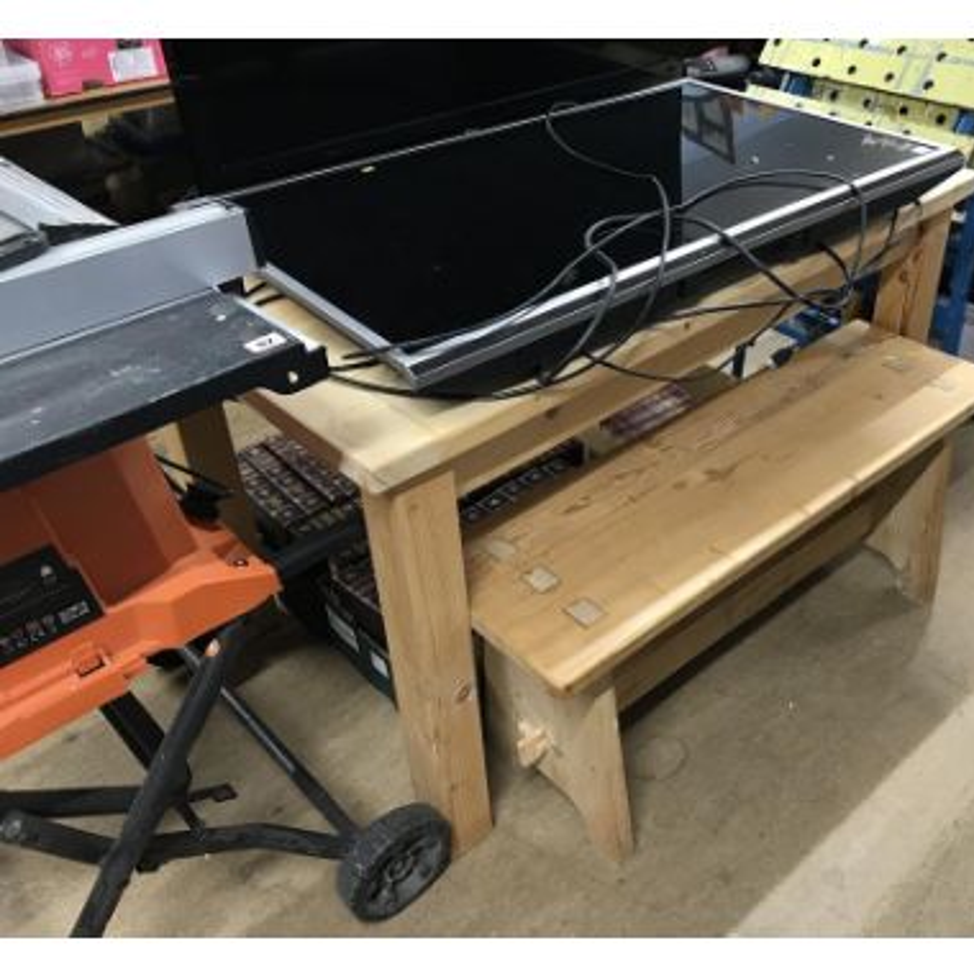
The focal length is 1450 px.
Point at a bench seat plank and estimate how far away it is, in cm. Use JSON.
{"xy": [708, 498], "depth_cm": 209.3}
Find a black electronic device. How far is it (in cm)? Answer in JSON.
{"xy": [539, 206], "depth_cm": 206.4}
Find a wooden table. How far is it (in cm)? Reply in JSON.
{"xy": [498, 442], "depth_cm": 187.1}
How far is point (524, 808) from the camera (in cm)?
225.2
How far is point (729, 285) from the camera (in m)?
2.042
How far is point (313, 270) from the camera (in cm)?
191.5
